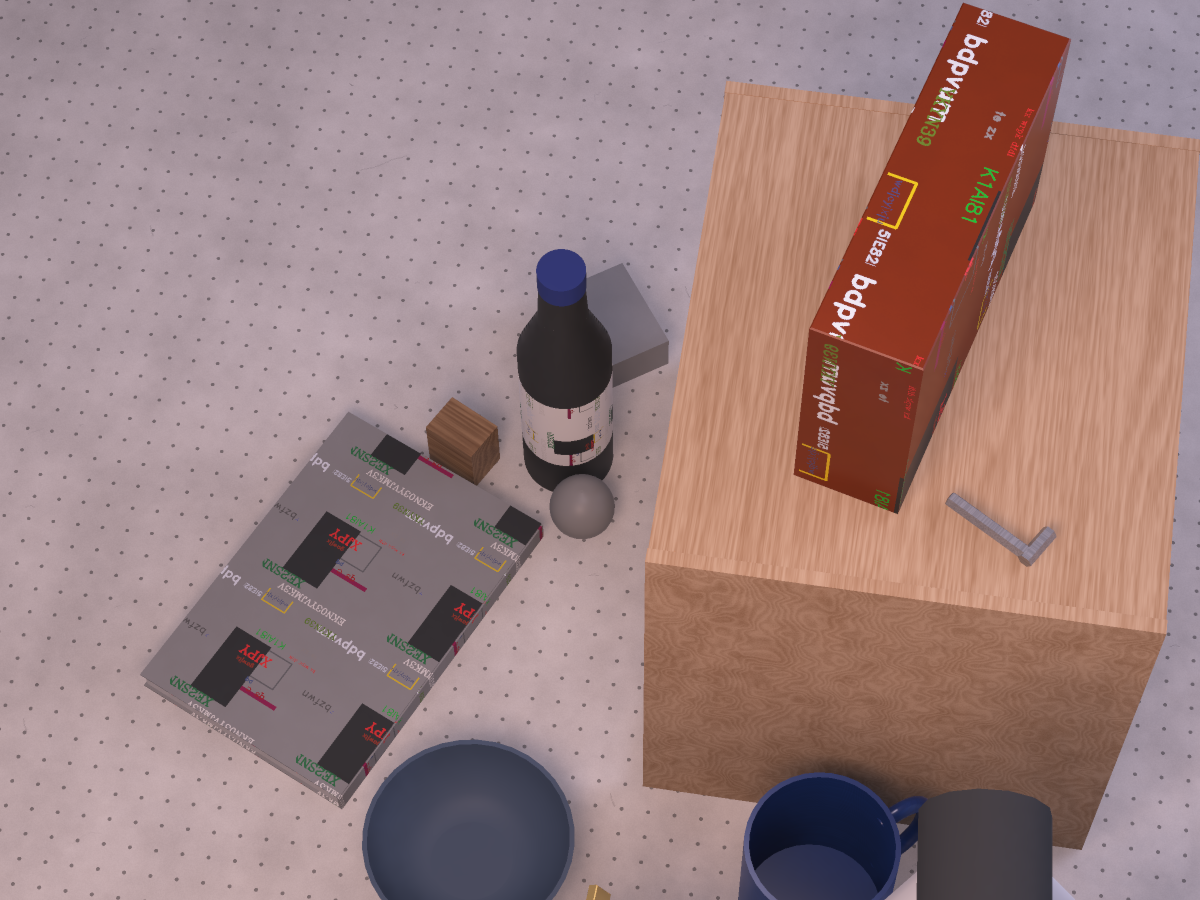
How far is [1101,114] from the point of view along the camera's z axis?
2.03 m

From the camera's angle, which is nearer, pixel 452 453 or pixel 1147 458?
pixel 1147 458

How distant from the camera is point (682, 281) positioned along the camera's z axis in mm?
1963

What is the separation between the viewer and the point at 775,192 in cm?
161.8

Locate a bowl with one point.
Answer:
(468, 827)

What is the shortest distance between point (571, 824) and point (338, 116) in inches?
22.98

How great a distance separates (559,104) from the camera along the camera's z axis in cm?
203.6

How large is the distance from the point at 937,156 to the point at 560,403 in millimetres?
406

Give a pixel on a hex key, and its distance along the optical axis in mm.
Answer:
(1001, 533), 1503 mm

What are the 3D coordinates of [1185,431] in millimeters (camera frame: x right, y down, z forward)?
(393, -12, 1903)

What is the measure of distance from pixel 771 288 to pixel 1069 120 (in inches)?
20.46

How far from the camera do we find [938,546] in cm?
150.9

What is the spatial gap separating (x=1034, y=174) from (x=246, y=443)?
0.61 m

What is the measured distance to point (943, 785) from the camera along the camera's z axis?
170.6cm

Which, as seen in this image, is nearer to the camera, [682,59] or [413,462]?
[413,462]

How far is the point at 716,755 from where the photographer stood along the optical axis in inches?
67.77

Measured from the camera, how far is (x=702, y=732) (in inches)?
66.69

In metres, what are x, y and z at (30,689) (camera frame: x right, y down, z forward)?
(-0.366, 0.154, 1.820)

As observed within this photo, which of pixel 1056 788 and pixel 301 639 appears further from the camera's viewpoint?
pixel 301 639
